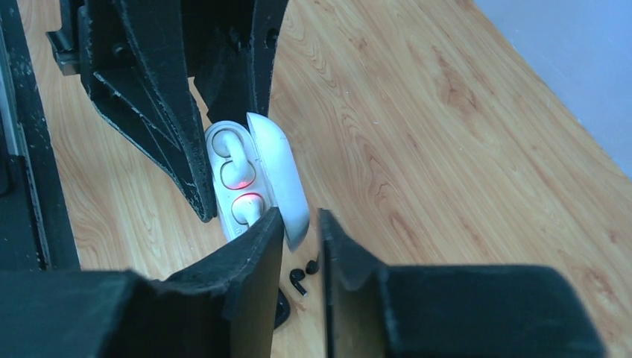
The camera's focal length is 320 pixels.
Query: Compared with pixel (589, 283), is pixel (179, 164) closer to the camera? Yes or no?
Result: Yes.
Query: what is distance of pixel (76, 154) to the camera
Round it.
Result: Around 0.41 meters.
Query: What's the z-distance of pixel (296, 271) from the camera? Round it.
Result: Around 0.37 meters.
Query: distance from camera to pixel (345, 180)? Round it.
Result: Around 0.42 meters.
Query: From this vantage point, how far off is pixel (68, 154)? Round it.
Result: Around 0.41 meters.
